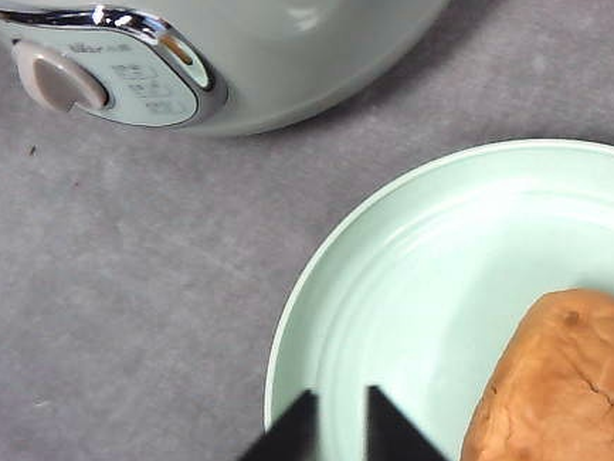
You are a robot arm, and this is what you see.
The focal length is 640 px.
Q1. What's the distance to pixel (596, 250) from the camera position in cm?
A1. 25 centimeters

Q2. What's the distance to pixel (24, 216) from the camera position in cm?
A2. 37 centimeters

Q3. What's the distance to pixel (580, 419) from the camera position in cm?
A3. 19 centimeters

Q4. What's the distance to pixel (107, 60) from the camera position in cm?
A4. 25 centimeters

